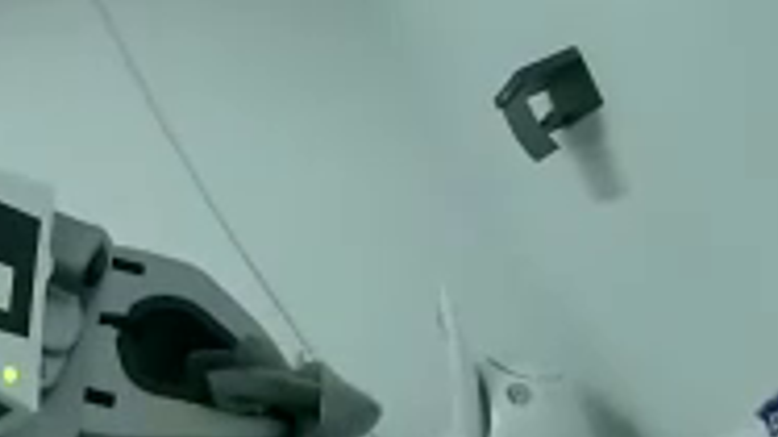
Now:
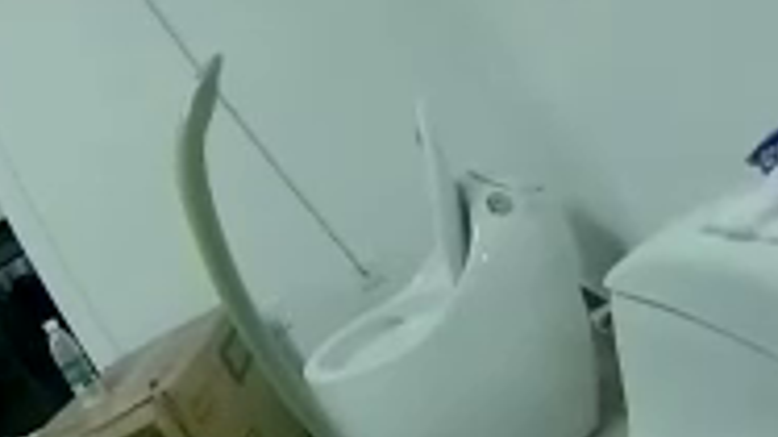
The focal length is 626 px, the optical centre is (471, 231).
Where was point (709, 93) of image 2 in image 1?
[722, 310]
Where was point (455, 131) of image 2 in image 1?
[477, 318]
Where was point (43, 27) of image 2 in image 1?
[85, 179]
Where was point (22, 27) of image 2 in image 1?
[65, 177]
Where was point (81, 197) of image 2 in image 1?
hidden
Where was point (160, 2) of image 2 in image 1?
[198, 167]
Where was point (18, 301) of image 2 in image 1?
out of view
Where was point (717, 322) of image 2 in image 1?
out of view
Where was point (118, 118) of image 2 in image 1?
hidden
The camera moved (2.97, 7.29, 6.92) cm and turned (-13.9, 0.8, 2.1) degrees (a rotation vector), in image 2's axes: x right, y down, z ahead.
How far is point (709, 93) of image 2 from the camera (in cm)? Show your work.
Same point in image 1: (722, 310)
Lens distortion: too large to triangulate
Depth by eye ≈ 79.5 cm
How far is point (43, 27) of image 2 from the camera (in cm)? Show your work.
Same point in image 1: (85, 179)
Lens distortion: too large to triangulate
Depth by eye ≈ 170.8 cm
